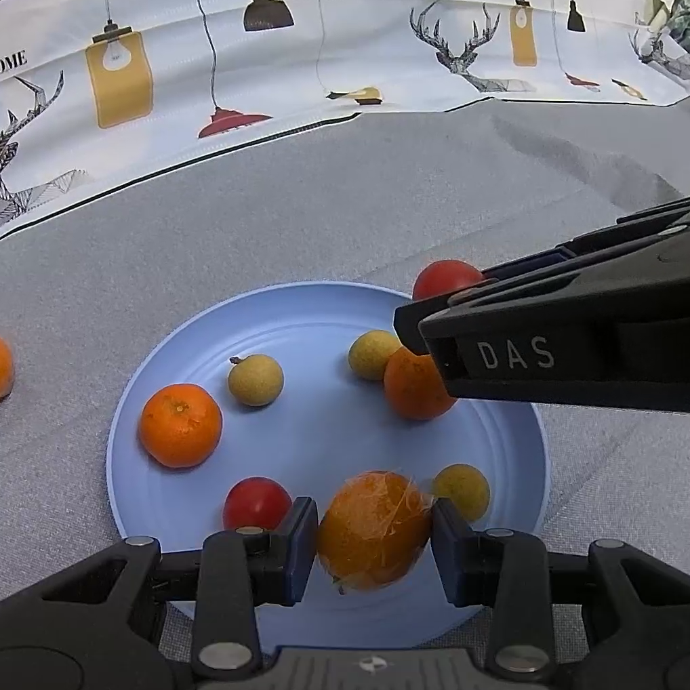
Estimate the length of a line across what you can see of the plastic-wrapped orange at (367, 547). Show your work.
Actual size ≈ 3.6 cm
Edges: (351, 589), (397, 473)
Size in pixels = √((397 − 351)² + (589 − 473)²) = 125 px
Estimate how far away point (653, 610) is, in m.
0.065
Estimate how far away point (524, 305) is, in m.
0.078
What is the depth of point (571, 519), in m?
0.227
